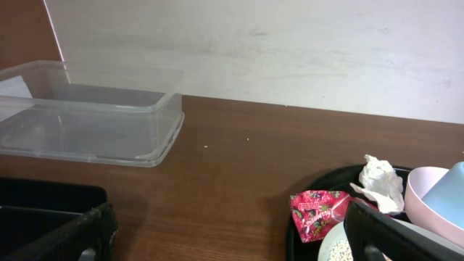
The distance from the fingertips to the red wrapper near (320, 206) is 24.1 centimeters.
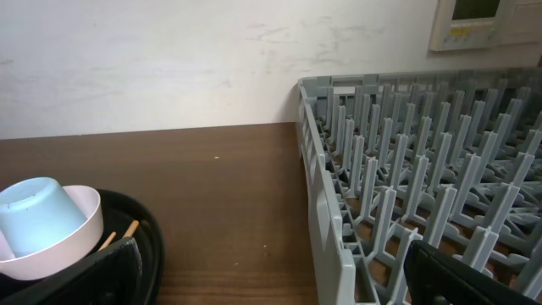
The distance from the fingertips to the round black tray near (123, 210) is 31.1 centimeters.
